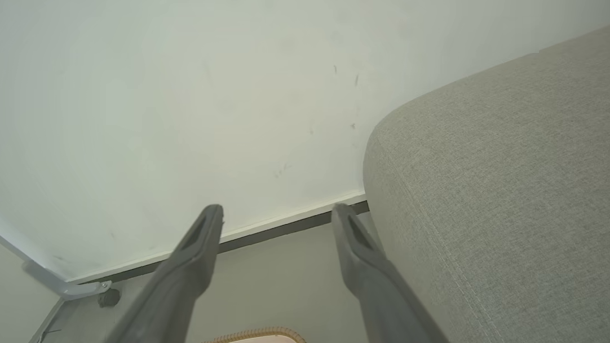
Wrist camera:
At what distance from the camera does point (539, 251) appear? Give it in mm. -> 195 mm
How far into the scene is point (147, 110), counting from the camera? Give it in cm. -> 59.0 cm
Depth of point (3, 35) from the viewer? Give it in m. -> 0.497 m
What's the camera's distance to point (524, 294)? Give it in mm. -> 183 mm
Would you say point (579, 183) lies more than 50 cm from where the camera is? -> No
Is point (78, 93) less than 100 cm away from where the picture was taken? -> Yes
